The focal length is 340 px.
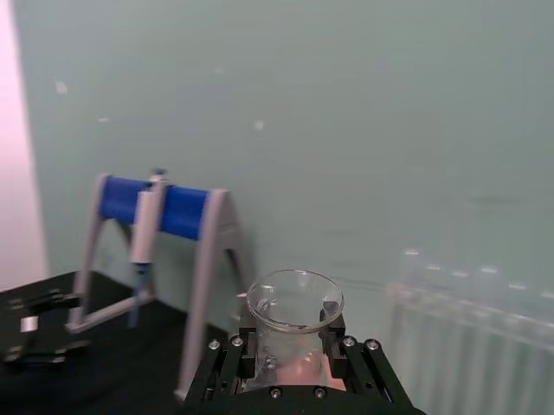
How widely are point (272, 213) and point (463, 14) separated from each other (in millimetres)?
326

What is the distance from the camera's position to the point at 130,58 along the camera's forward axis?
25.56 inches

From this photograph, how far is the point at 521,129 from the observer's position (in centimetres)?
31.8

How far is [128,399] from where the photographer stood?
44.0cm

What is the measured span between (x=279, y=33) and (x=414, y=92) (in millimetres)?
201

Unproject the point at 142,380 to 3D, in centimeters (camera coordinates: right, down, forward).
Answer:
(-18.5, 24.3, 47.3)

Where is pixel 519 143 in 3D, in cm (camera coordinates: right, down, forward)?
(23.3, -6.2, 32.1)

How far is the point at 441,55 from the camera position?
0.347m

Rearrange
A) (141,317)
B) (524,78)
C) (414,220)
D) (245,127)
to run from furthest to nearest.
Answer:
(141,317)
(245,127)
(414,220)
(524,78)

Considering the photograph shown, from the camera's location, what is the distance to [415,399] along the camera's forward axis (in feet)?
1.371

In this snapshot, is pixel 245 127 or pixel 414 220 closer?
pixel 414 220

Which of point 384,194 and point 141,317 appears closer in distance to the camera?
point 384,194

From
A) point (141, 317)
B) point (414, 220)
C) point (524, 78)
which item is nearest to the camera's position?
point (524, 78)

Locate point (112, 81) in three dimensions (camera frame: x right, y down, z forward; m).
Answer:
(-0.334, -0.259, 0.695)

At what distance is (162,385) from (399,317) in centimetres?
33.0

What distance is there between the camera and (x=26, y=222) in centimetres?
100.0

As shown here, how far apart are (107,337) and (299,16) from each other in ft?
1.900

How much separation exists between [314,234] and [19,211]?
0.948m

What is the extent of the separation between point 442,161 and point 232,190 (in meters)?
0.309

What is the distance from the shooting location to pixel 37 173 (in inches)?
38.56

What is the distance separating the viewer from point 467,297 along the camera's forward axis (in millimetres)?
355

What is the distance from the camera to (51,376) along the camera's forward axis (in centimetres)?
47.4

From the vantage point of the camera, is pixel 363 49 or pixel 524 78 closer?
pixel 524 78
